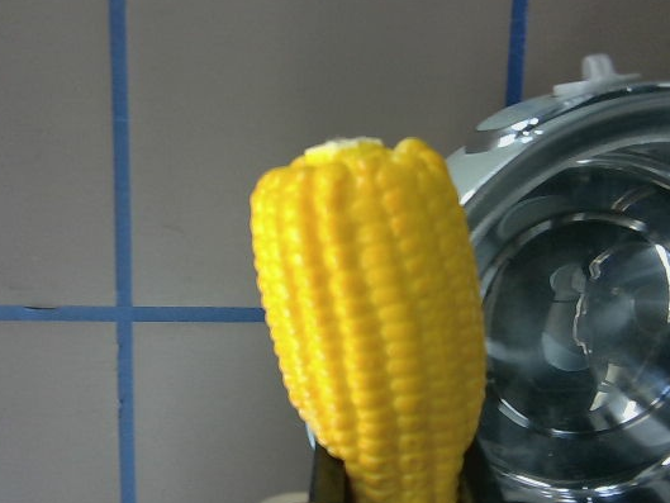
Comparing the spot at pixel (185,314) and the spot at pixel (500,183), the smaller distance from the camera belongs to the spot at pixel (500,183).
Looking through the camera, the spot at pixel (126,331) is about 14.9 in away.
Straight-line distance, the spot at pixel (126,331) to the spot at pixel (185,314): 1.6 in.
Looking at the spot at pixel (418,422) and the spot at pixel (150,390), the one further back is the spot at pixel (150,390).
The image puts the spot at pixel (342,66) at a depth of 14.0 in.
In this image, the depth of the spot at pixel (34,257) is roughly 14.7 in.
